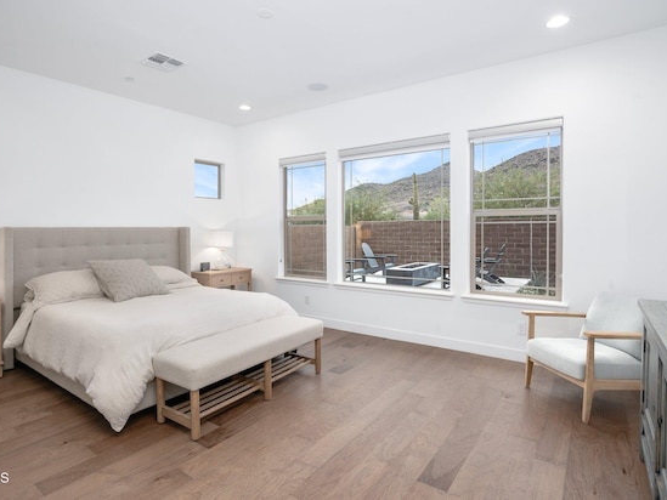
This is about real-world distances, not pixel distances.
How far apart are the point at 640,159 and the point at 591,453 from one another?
7.53ft

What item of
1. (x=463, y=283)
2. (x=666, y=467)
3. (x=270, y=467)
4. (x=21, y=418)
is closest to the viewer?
(x=666, y=467)

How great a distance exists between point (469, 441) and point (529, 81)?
306 cm

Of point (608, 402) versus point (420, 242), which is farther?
point (420, 242)

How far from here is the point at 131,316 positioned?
9.56 feet

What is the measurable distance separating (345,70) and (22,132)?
3.16 metres

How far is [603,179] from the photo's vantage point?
11.1 feet

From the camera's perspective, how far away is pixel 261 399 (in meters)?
2.94

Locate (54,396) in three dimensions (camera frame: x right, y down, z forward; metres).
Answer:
(-2.10, 1.10, 2.90)

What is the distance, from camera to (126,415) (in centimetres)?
237

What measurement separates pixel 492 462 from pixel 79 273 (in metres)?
3.74

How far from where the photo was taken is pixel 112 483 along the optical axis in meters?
1.92

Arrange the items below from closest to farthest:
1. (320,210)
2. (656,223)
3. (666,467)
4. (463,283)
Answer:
1. (666,467)
2. (656,223)
3. (463,283)
4. (320,210)

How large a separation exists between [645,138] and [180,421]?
3972 millimetres

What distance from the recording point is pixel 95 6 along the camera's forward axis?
2.66 m

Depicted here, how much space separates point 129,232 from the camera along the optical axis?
4.46 m

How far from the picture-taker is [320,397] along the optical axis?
2979 millimetres

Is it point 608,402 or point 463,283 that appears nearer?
point 608,402

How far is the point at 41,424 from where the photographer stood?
249 cm

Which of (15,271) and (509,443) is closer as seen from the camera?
(509,443)

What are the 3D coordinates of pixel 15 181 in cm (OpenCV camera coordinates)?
(-302, -65, 366)

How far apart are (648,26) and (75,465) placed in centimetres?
483

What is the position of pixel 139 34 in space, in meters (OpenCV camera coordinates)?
(-1.52, -1.68, 3.05)
